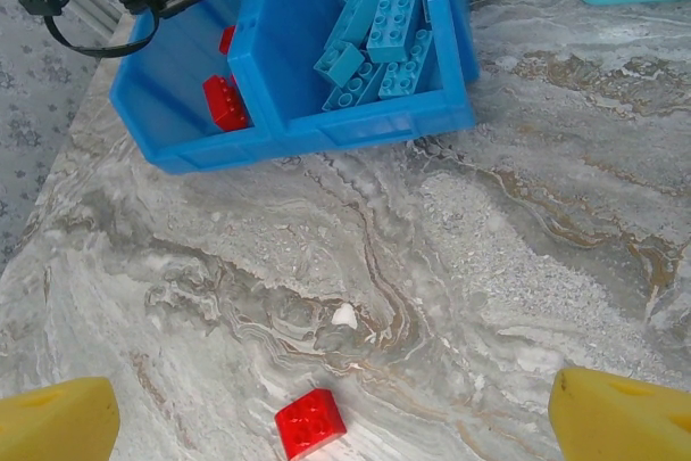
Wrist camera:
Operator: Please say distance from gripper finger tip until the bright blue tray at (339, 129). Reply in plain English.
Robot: Around 269 mm to the bright blue tray at (339, 129).
